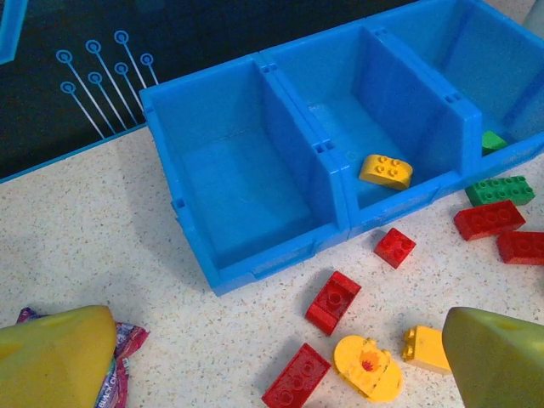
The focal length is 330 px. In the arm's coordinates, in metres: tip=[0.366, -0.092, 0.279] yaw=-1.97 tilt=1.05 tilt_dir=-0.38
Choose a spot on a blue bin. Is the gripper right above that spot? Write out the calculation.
Blue bin: at (256, 189)
Spot straight below the gripper: (288, 388)
Offset right in the picture ≈ -0.039 m
Offset up in the picture ≈ 0.231 m
Picture right, in the arm's axes = (cos(yaw), sin(yaw)) = (cos(-1.97), sin(-1.97)) = (-0.389, -0.921)
Picture up, in the arm's axes = (-sin(yaw), cos(yaw)) = (0.921, -0.389)
Move = offset right * picture right + offset up * picture up = -0.039 * (-0.389, -0.921) + 0.231 * (0.921, -0.389) = (0.228, -0.054) m
Target = tip + move = (0.366, -0.092) + (0.228, -0.054) = (0.594, -0.146) m
Distance to move = sqrt(0.228^2 + (-0.054)^2) = 0.234 m
Lined up (within 0.02 m)? 0.234 >= 0.02, so no
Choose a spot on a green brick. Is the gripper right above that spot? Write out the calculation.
Green brick: at (494, 190)
Spot straight below the gripper: (288, 388)
Offset right in the picture ≈ 0.251 m
Offset up in the picture ≈ 0.208 m
Picture right, in the arm's axes = (cos(yaw), sin(yaw)) = (cos(-1.97), sin(-1.97)) = (-0.389, -0.921)
Picture up, in the arm's axes = (-sin(yaw), cos(yaw)) = (0.921, -0.389)
Move = offset right * picture right + offset up * picture up = 0.251 * (-0.389, -0.921) + 0.208 * (0.921, -0.389) = (0.094, -0.312) m
Target = tip + move = (0.366, -0.092) + (0.094, -0.312) = (0.460, -0.404) m
Distance to move = sqrt(0.094^2 + (-0.312)^2) = 0.326 m
Lined up (within 0.02 m)? 0.326 >= 0.02, so no
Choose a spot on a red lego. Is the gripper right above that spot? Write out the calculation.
Red lego: at (335, 297)
Spot straight below the gripper: (288, 388)
Offset right in the picture ≈ 0.049 m
Offset up in the picture ≈ 0.084 m
Picture right, in the arm's axes = (cos(yaw), sin(yaw)) = (cos(-1.97), sin(-1.97)) = (-0.389, -0.921)
Picture up, in the arm's axes = (-sin(yaw), cos(yaw)) = (0.921, -0.389)
Move = offset right * picture right + offset up * picture up = 0.049 * (-0.389, -0.921) + 0.084 * (0.921, -0.389) = (0.058, -0.078) m
Target = tip + move = (0.366, -0.092) + (0.058, -0.078) = (0.424, -0.170) m
Distance to move = sqrt(0.058^2 + (-0.078)^2) = 0.097 m
Lined up (within 0.02 m)? 0.097 >= 0.02, so no
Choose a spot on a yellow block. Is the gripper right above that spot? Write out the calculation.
Yellow block: at (423, 350)
Spot straight below the gripper: (288, 388)
Offset right in the picture ≈ 0.123 m
Offset up in the picture ≈ 0.029 m
Picture right, in the arm's axes = (cos(yaw), sin(yaw)) = (cos(-1.97), sin(-1.97)) = (-0.389, -0.921)
Picture up, in the arm's axes = (-sin(yaw), cos(yaw)) = (0.921, -0.389)
Move = offset right * picture right + offset up * picture up = 0.123 * (-0.389, -0.921) + 0.029 * (0.921, -0.389) = (-0.021, -0.125) m
Target = tip + move = (0.366, -0.092) + (-0.021, -0.125) = (0.345, -0.217) m
Distance to move = sqrt((-0.021)^2 + (-0.125)^2) = 0.127 m
Lined up (within 0.02 m)? 0.127 >= 0.02, so no
